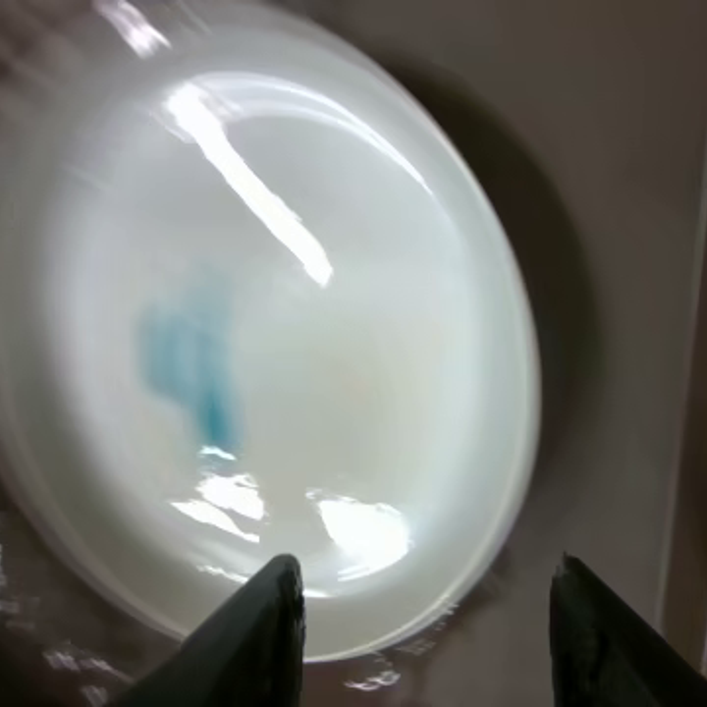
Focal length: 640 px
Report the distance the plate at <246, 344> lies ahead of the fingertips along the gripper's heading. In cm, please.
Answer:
Close to 11.3 cm.
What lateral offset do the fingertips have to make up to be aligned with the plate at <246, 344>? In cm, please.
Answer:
5.8 cm left or so.
